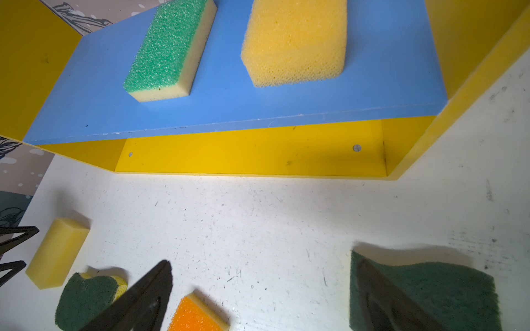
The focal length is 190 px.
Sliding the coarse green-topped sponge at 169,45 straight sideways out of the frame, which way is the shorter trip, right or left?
left
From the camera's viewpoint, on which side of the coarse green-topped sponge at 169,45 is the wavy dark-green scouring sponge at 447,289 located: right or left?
right
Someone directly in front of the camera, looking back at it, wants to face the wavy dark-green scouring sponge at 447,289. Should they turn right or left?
left
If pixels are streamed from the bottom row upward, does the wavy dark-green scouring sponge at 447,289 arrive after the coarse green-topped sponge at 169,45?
no
